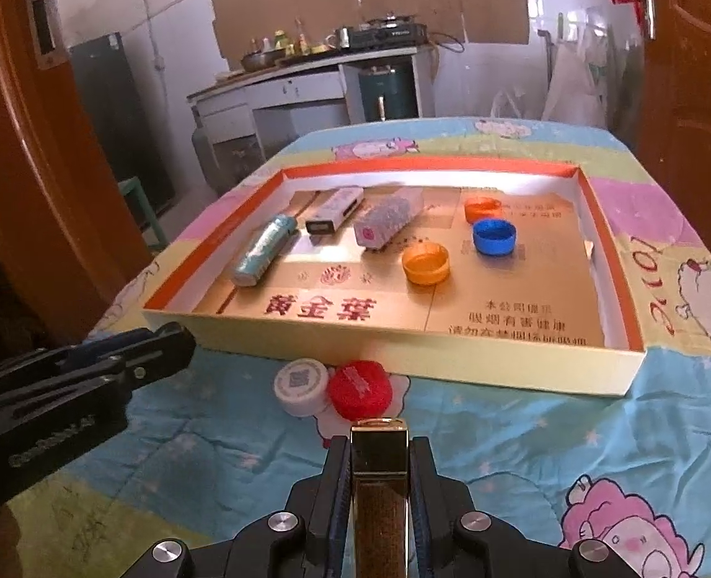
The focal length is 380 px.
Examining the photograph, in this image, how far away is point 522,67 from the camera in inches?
63.69

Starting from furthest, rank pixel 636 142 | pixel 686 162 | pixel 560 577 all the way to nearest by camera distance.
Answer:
pixel 636 142 → pixel 686 162 → pixel 560 577

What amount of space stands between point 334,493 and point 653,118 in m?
1.08

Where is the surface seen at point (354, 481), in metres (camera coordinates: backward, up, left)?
(-0.099, -0.054, 0.001)

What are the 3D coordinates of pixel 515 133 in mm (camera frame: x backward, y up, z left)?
(-496, 237, -226)

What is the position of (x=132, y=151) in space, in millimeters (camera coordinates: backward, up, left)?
(-2272, 1030, 1575)

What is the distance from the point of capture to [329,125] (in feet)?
6.46

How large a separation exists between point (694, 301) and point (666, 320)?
0.137 ft

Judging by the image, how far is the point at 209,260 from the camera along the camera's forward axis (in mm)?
303

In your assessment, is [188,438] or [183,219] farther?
[183,219]

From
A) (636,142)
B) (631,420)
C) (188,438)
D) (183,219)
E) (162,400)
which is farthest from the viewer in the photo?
(183,219)

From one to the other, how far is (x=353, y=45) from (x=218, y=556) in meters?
1.77

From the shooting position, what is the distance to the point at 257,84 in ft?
5.39

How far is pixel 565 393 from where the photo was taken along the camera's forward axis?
159 mm

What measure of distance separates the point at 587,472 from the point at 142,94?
3.15 meters

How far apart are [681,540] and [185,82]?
9.815 feet

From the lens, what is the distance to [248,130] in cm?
183.5

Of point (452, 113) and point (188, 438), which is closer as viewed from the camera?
point (188, 438)

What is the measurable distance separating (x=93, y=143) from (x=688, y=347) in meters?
0.51

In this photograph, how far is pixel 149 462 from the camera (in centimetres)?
17.8

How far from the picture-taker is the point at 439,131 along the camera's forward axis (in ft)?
1.73

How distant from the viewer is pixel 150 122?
237.1cm

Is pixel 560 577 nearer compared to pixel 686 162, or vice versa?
pixel 560 577
